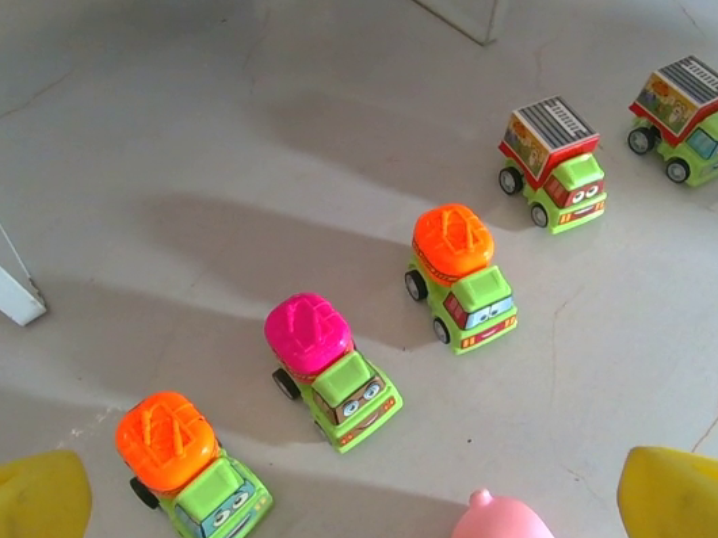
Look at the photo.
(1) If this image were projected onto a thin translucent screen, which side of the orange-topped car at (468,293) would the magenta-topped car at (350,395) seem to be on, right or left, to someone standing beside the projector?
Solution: left
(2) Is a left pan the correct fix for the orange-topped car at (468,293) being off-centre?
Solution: no
